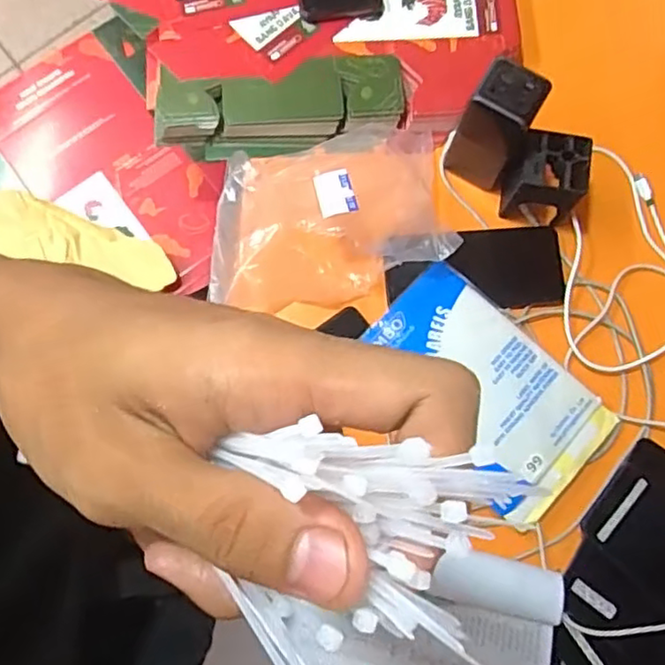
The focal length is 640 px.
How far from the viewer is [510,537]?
0.559 meters

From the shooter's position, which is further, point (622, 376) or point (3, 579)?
point (622, 376)

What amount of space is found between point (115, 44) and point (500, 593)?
76.9cm

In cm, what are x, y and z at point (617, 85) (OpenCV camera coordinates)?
(33.4, -29.0, 74.5)

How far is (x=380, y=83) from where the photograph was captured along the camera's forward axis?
24.18 inches

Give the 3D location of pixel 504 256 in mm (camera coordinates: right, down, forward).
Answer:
(165, -73, 611)

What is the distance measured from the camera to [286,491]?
0.120 m

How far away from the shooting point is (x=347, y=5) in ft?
2.025

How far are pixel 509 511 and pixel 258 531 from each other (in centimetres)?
47.5

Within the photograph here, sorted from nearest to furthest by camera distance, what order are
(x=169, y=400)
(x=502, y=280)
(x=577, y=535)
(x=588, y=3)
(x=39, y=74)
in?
(x=169, y=400), (x=577, y=535), (x=502, y=280), (x=588, y=3), (x=39, y=74)

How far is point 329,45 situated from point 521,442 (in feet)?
1.356

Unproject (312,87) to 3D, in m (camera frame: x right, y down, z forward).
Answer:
(-0.019, -0.234, 0.610)

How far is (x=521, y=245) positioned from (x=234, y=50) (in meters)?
0.336

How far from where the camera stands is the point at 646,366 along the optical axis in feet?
1.927

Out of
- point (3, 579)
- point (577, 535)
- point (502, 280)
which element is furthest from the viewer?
point (502, 280)

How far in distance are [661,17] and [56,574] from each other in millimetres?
773

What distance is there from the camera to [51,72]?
0.794 meters

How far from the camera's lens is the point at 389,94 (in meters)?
0.611

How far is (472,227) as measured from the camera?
618mm

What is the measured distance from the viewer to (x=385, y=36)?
0.622m

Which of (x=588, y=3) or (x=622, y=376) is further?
(x=588, y=3)

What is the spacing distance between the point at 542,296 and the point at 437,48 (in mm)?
262

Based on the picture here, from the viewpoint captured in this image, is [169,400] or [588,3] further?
[588,3]
